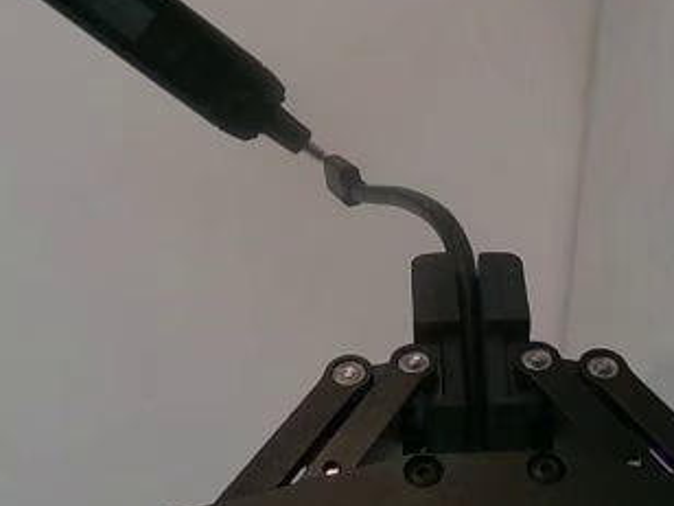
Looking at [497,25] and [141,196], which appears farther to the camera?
[497,25]

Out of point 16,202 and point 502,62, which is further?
point 502,62

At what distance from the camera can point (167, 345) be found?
1.918 feet

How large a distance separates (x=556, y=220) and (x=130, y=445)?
0.388m

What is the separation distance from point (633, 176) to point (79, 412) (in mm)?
427

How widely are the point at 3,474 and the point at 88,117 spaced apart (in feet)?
0.819

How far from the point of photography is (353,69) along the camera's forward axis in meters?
0.729

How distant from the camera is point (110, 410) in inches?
22.01

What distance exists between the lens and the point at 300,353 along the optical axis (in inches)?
23.88

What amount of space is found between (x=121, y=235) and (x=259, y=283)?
0.325 feet

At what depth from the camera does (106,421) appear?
21.89 inches

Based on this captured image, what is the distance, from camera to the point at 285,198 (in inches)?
25.86

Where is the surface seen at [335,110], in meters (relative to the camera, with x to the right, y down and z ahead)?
(0.000, -0.117, 0.708)

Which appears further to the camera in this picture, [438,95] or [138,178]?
[438,95]

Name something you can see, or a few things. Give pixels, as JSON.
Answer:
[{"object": "cable", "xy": [419, 207]}]

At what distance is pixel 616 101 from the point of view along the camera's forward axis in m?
0.738

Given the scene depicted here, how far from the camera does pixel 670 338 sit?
0.512 meters

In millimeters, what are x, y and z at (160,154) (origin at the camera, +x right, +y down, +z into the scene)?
(-127, -73, 643)
